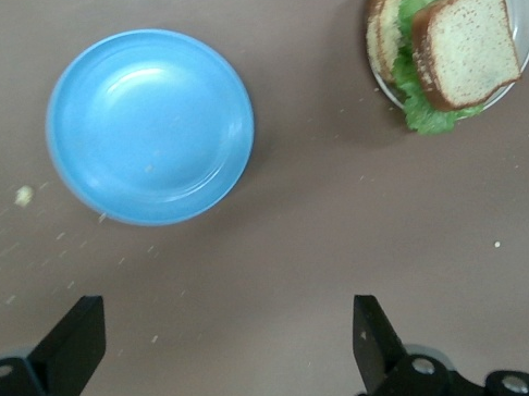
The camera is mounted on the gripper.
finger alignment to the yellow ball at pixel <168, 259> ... Not in frame
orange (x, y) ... Not visible
gripper translation to the blue plate at pixel <150, 127> ... 100 mm left; 56 mm up; 277 mm forward
